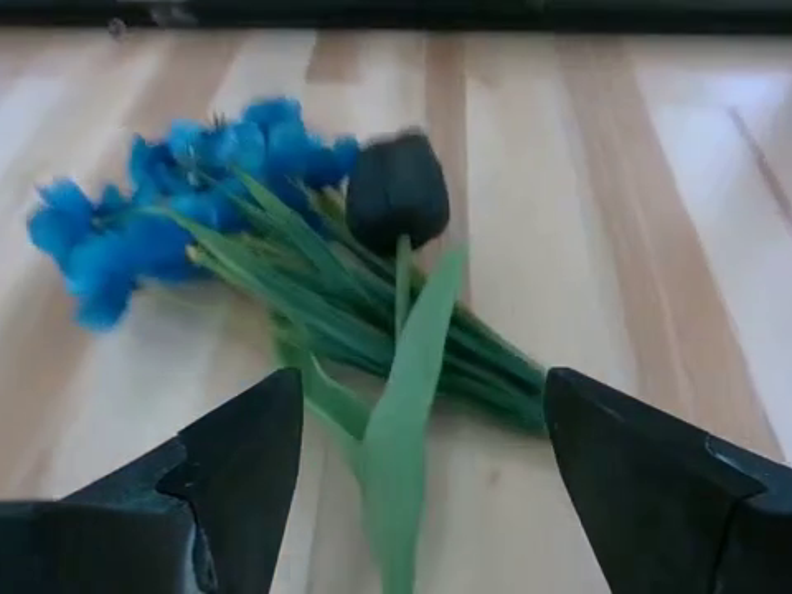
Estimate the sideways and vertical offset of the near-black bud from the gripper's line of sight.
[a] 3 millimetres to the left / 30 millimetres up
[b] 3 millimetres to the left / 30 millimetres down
[a] 3 millimetres to the left / 30 millimetres up
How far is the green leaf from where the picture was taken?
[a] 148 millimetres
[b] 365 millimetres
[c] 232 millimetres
[a] 148 millimetres
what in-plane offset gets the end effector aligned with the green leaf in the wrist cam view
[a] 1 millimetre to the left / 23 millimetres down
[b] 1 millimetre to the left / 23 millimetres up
[a] 1 millimetre to the left / 23 millimetres down
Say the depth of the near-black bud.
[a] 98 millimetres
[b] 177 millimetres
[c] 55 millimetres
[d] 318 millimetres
[b] 177 millimetres
